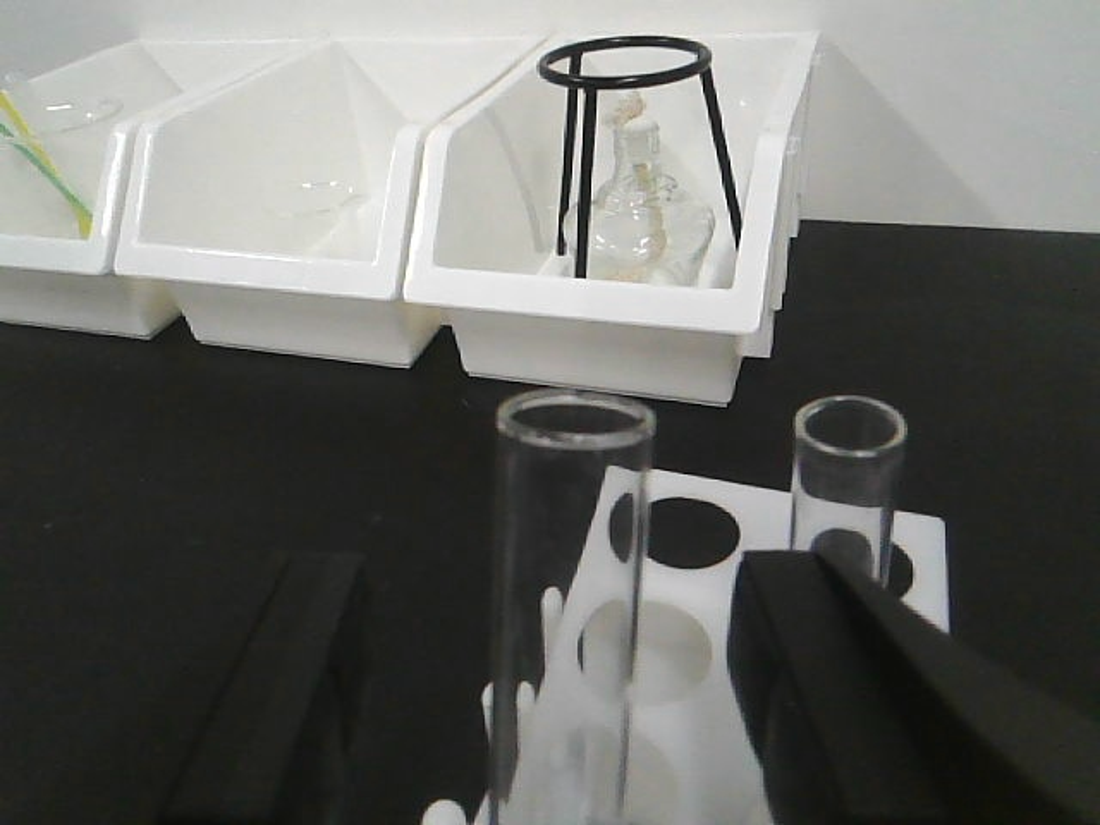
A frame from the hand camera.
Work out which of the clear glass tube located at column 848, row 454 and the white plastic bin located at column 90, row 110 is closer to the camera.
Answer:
the clear glass tube
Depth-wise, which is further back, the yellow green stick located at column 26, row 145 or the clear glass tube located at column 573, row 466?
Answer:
the yellow green stick
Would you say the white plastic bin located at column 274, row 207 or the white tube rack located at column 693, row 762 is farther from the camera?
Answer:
the white plastic bin
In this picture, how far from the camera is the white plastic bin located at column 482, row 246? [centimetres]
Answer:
42.0 cm
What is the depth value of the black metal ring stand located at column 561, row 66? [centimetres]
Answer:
43.3 cm
